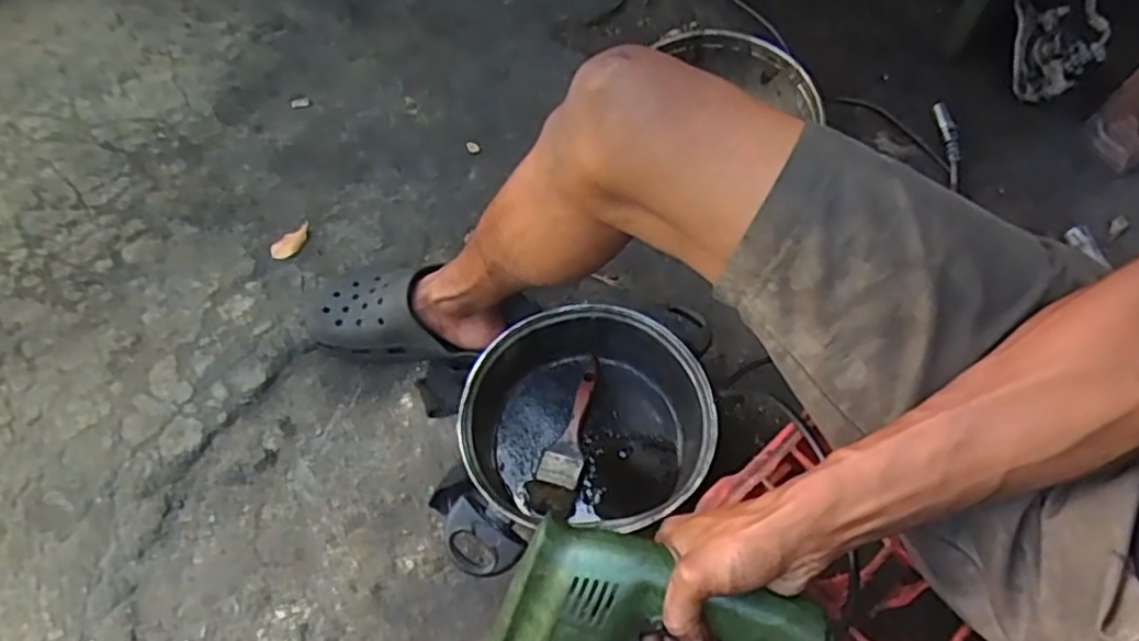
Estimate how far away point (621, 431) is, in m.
0.660
